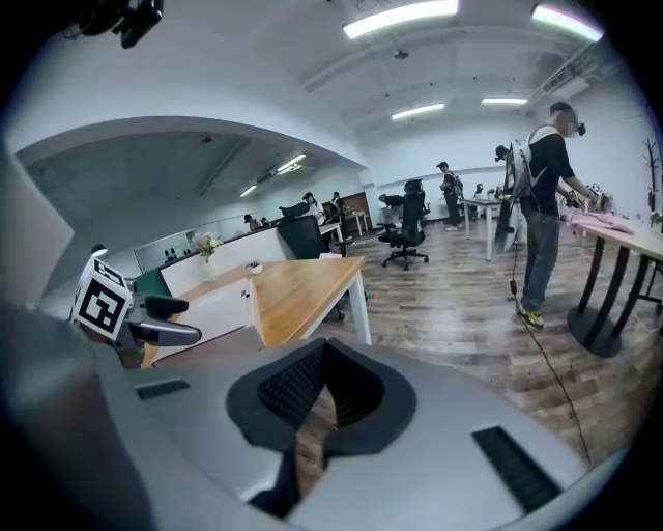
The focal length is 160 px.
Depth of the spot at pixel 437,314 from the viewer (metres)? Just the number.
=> 1.12
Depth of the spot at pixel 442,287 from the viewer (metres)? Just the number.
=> 1.42
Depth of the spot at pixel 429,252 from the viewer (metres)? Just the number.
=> 2.34
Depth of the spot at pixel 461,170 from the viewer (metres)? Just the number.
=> 3.24
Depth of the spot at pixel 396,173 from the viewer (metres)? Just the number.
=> 4.27
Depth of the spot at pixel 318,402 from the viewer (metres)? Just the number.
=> 0.74
